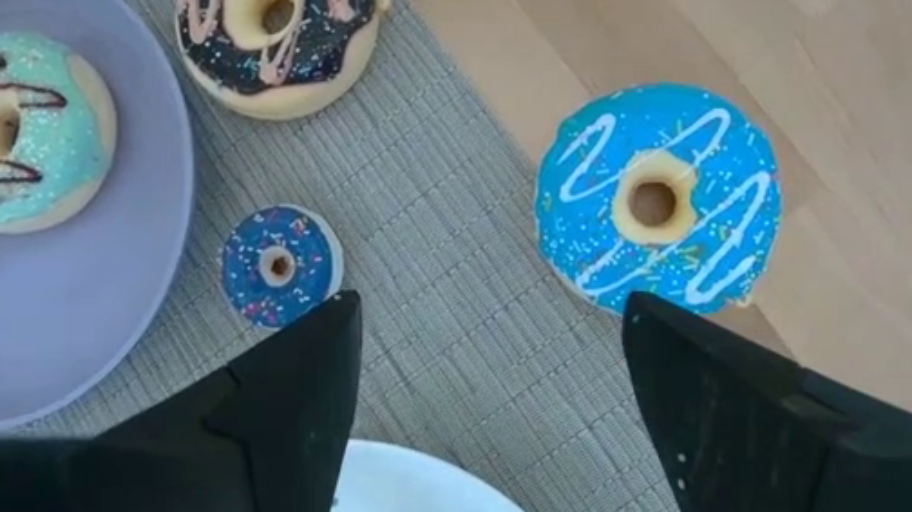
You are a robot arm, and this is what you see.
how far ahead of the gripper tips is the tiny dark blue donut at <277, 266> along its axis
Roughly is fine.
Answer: Around 5 in
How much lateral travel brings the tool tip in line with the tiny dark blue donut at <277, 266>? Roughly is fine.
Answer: 3 in left
